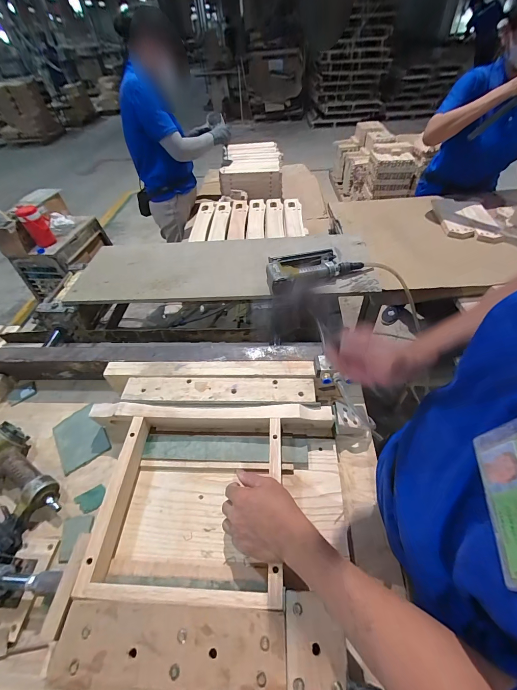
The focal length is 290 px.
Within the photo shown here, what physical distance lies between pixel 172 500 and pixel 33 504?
239mm

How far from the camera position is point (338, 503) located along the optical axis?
497 mm

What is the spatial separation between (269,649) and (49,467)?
0.51 metres

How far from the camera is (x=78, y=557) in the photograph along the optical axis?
420 mm

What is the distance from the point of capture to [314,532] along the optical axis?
1.232ft

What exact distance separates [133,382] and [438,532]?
567mm

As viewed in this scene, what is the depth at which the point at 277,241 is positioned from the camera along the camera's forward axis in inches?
33.75

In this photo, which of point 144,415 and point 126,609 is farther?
point 144,415

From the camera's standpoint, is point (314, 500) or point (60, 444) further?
point (60, 444)

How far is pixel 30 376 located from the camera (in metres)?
0.71

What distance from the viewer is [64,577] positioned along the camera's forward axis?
15.81 inches

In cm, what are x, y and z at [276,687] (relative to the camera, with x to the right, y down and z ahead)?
(2.0, 38.5, 32.3)

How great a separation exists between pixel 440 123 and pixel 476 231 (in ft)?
1.26

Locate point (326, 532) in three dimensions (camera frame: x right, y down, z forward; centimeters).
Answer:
(11.1, 30.6, 47.0)

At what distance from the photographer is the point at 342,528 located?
1.568 feet

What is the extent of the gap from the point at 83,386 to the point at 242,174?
3.746 feet

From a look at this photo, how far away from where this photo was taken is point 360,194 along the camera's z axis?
2.41m

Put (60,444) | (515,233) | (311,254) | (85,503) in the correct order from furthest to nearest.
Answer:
(515,233) → (311,254) → (60,444) → (85,503)

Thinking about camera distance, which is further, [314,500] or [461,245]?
[461,245]

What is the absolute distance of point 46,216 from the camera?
1.65 m

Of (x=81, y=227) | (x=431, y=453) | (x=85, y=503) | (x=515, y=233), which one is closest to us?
(x=431, y=453)

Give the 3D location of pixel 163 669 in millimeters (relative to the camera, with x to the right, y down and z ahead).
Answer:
(-112, 382, 339)

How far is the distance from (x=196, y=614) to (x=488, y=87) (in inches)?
67.26
